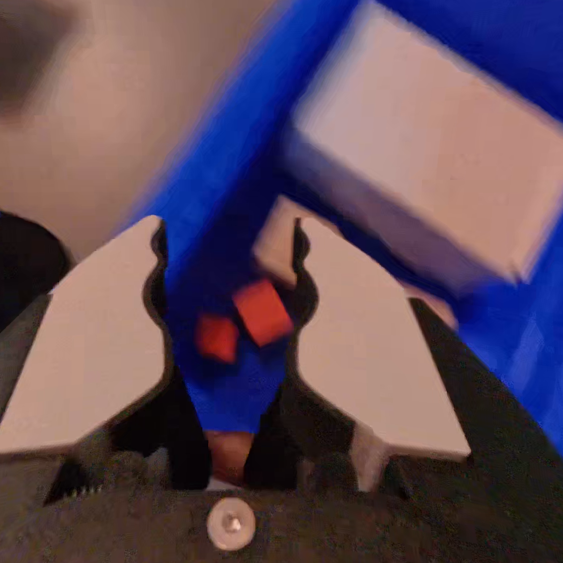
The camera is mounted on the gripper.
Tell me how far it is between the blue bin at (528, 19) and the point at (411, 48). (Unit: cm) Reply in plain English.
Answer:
It's about 6.3cm.
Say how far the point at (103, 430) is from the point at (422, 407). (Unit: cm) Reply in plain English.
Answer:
Estimated: 5.4cm.
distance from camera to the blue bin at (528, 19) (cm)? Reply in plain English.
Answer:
24.0cm.
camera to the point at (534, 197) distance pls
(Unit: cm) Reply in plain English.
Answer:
About 25.5cm from the camera.
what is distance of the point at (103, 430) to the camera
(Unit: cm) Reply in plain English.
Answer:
6.3cm or so.
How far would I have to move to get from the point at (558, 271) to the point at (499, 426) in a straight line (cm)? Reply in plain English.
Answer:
~22.3cm
